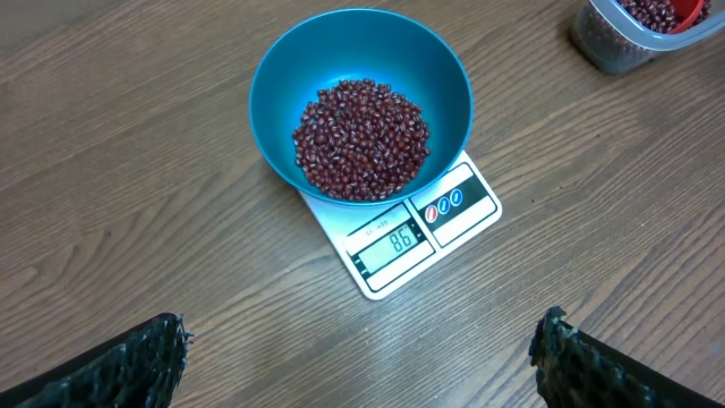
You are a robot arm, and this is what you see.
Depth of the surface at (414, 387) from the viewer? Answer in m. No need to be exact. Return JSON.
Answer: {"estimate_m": 0.31}
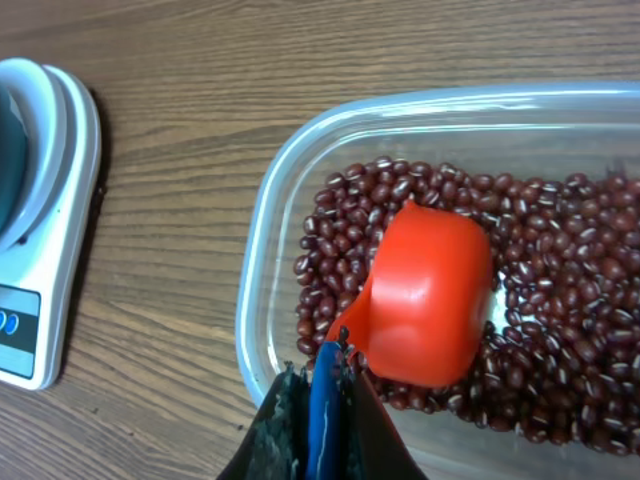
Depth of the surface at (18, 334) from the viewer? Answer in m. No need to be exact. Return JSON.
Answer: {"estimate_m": 0.29}
